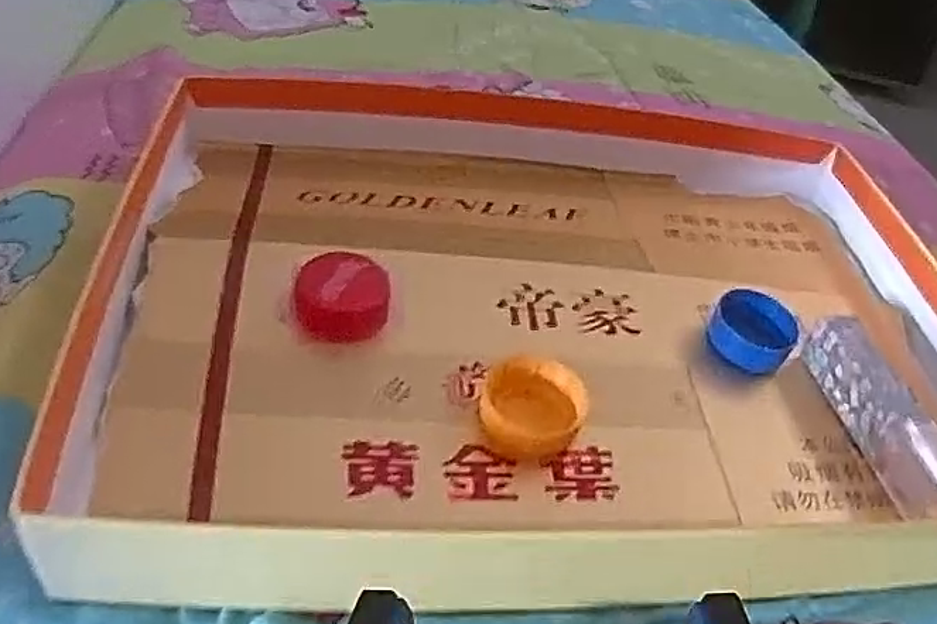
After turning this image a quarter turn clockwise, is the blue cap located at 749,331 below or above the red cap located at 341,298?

below

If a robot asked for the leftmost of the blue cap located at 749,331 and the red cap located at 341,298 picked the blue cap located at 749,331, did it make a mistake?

yes

